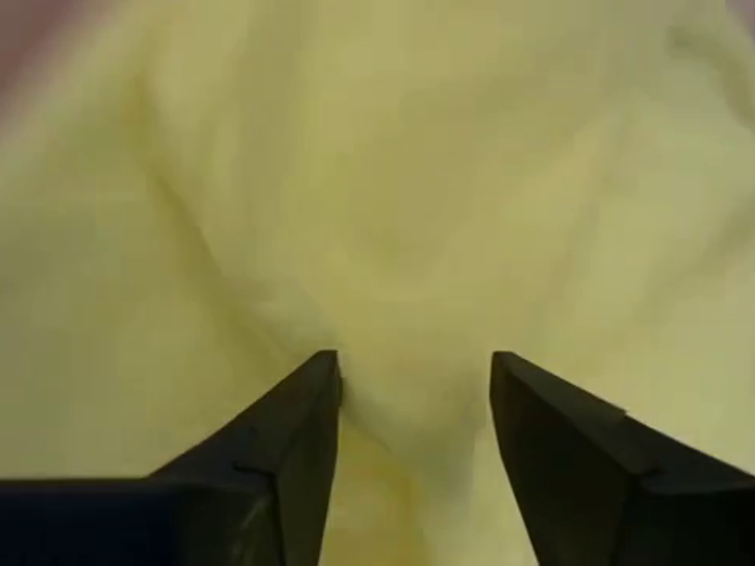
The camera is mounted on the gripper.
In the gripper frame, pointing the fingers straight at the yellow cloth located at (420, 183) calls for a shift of 0.003 meters to the right and 0.032 meters up.
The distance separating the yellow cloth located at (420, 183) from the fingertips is 0.069 meters.
